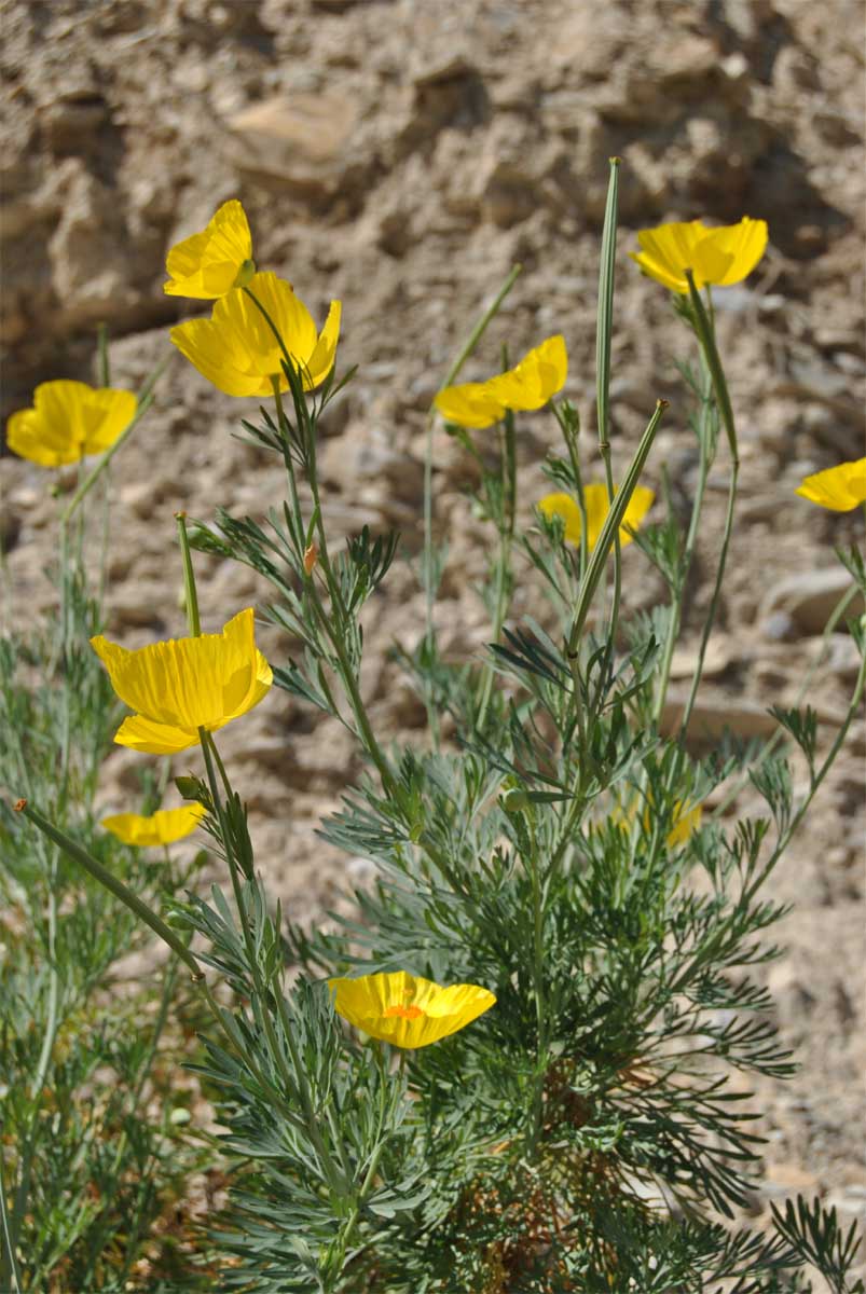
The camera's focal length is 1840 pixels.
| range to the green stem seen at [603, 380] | 49 cm |
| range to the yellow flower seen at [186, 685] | 46 cm |
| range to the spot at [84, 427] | 69 cm |
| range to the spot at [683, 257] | 58 cm |
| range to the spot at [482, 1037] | 57 cm |
